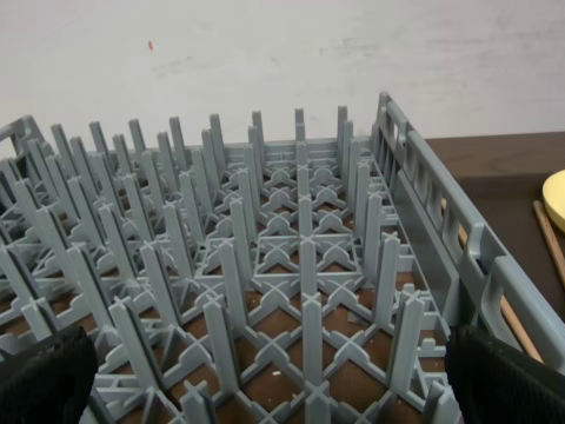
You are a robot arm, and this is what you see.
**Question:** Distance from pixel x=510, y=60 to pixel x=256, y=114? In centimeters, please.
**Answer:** 37.1

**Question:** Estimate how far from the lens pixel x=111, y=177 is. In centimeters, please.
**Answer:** 44.9

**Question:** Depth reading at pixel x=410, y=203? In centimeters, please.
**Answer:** 36.1

